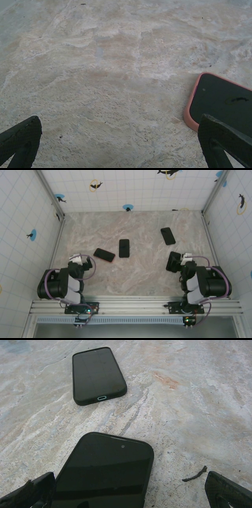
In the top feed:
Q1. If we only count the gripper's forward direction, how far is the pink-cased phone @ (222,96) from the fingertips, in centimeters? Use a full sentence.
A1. Projected onto the approach axis, the distance from the fingertips to the pink-cased phone @ (222,96) comes to 6 cm.

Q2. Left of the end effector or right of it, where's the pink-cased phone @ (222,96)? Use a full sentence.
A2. For alignment with the pink-cased phone @ (222,96), the direction of travel is right.

